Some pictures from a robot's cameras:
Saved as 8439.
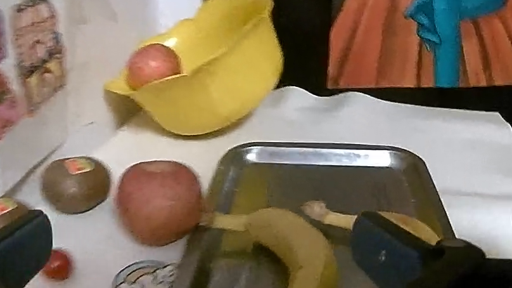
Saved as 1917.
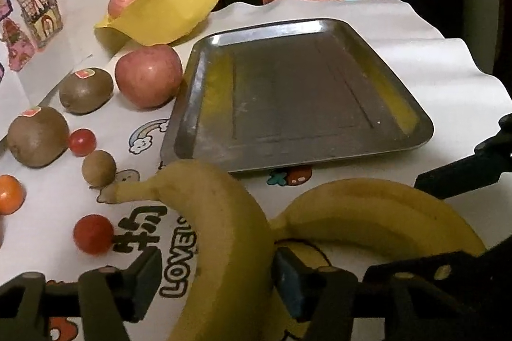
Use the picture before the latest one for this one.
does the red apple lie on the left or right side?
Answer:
left
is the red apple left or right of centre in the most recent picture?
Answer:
left
